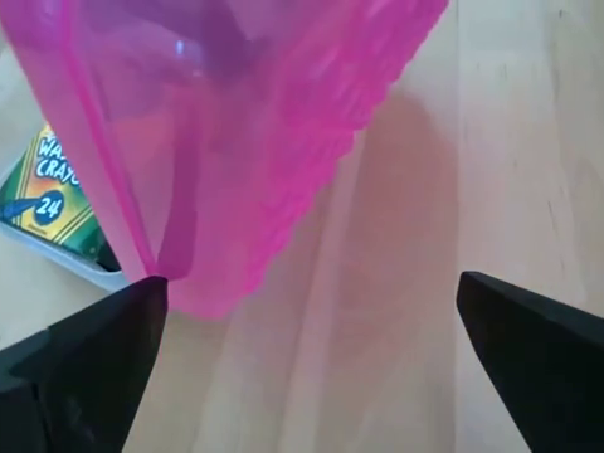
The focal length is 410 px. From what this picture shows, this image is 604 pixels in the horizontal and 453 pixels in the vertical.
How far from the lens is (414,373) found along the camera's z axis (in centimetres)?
15.8

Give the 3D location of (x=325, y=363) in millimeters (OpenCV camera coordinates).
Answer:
(9, 55, 165)

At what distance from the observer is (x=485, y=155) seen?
21.0cm

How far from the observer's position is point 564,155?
0.663 feet

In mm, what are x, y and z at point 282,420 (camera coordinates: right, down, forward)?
(-8, 75, 156)

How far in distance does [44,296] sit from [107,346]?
0.162m

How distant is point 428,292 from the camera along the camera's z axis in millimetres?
175

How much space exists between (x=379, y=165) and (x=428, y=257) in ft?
0.191

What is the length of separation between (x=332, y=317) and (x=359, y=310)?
12 mm

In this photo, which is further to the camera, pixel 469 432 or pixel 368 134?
pixel 368 134

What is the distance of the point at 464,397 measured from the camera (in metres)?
0.151

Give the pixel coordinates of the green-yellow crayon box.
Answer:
(50, 189)

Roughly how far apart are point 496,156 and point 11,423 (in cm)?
21.6

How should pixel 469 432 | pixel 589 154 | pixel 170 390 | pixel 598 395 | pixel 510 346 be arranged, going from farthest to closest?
1. pixel 589 154
2. pixel 170 390
3. pixel 469 432
4. pixel 510 346
5. pixel 598 395

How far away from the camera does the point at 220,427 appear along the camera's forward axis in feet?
0.518

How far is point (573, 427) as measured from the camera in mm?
77

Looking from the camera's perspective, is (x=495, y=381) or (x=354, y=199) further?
(x=354, y=199)

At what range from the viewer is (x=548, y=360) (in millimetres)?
83
